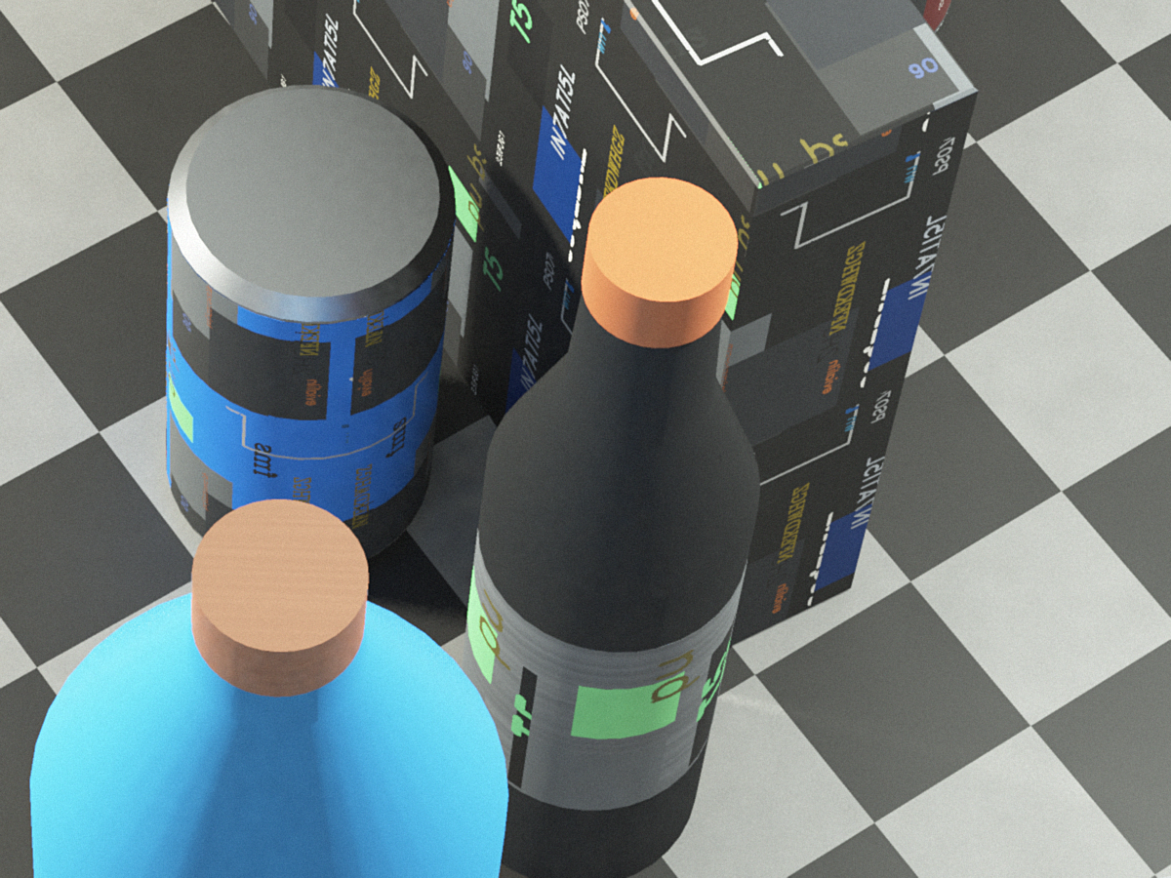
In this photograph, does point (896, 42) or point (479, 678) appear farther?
point (479, 678)

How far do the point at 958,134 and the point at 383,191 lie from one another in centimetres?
14.5

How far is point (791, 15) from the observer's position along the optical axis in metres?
0.99

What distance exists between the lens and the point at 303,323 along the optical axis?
1.05 metres

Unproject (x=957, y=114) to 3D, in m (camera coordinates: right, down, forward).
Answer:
(0.079, -0.069, 0.988)

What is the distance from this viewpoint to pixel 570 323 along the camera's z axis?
3.608 feet

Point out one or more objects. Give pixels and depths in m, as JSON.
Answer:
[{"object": "bottle", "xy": [616, 547], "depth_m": 0.988}]

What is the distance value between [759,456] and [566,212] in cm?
7.1

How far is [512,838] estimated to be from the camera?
110.1 centimetres

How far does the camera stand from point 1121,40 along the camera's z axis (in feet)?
4.14

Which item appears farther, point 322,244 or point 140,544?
point 140,544

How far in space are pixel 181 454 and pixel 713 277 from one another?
0.785 ft

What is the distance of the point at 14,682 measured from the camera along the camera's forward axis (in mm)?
1130

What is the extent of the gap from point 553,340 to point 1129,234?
190mm

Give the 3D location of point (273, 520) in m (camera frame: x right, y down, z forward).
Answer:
(-0.053, 0.014, 0.799)

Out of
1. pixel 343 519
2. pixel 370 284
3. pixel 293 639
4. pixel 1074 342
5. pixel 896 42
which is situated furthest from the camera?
pixel 1074 342

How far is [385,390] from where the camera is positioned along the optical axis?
3.567 ft

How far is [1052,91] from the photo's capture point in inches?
49.20
